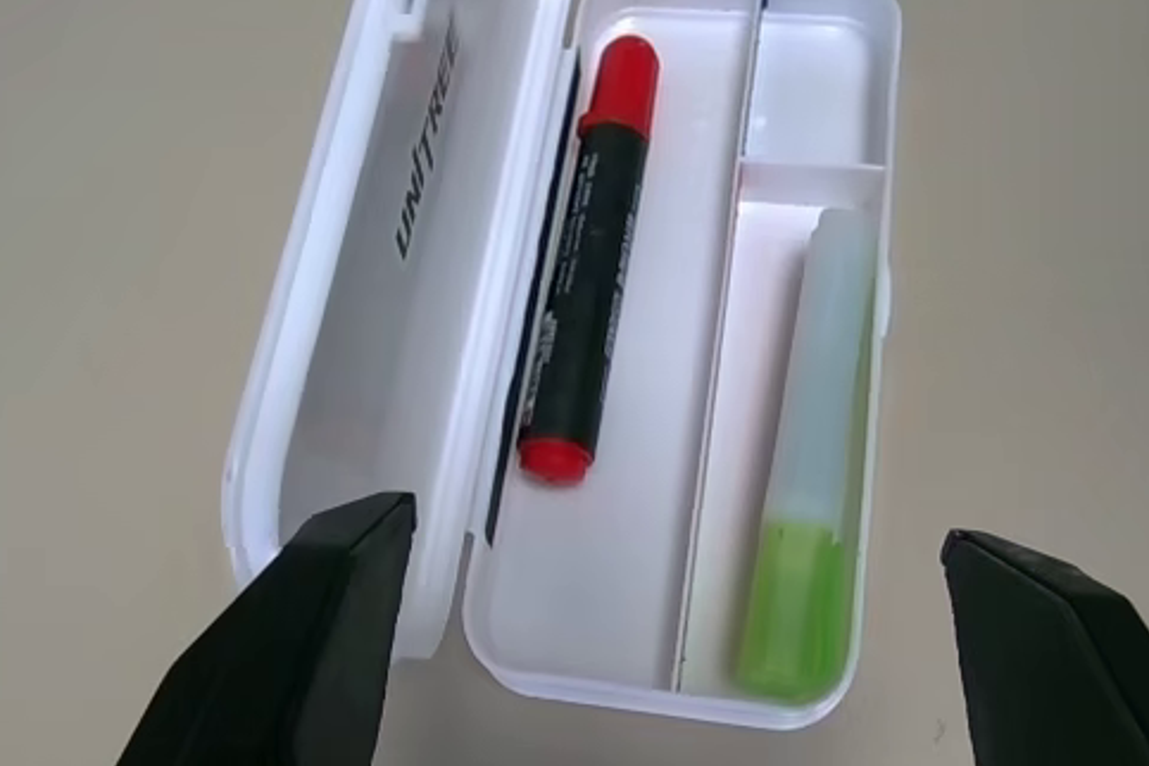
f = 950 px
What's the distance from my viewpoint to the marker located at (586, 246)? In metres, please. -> About 0.232 metres.
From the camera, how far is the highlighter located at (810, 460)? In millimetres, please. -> The highlighter located at (810, 460) sits about 203 millimetres away.
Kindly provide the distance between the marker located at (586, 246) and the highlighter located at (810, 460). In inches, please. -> ~3.1 inches
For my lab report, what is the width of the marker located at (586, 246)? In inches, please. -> The marker located at (586, 246): about 0.7 inches.
